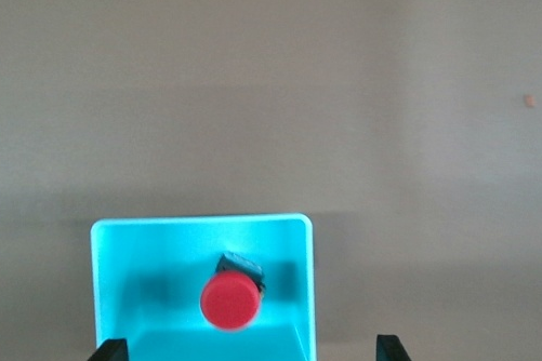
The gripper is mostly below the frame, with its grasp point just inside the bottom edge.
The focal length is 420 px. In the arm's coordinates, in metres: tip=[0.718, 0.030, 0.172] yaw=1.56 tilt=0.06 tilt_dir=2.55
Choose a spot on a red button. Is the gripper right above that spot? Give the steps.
Red button: pixel (230, 297)
Going straight down, the gripper lands at: (262, 256)
Error right in the picture ~ -0.018 m
Error up in the picture ~ -0.008 m
Picture right, in the arm's axes = (cos(yaw), sin(yaw)) = (cos(1.56), sin(1.56)) = (0.011, 1.000)
Picture up, in the arm's axes = (-sin(yaw), cos(yaw)) = (-1.000, 0.011)
Move = error right * picture right + error up * picture up = -0.018 * (0.011, 1.000) + (-0.008) * (-1.000, 0.011) = (0.008, -0.018) m
New position = tip + move = (0.718, 0.030) + (0.008, -0.018) = (0.726, 0.012) m
Distance to move = sqrt(0.008**2 + (-0.018)**2) = 0.01970 m
Lined up (within 0.02 m)? 0.01970 < 0.02, so yes
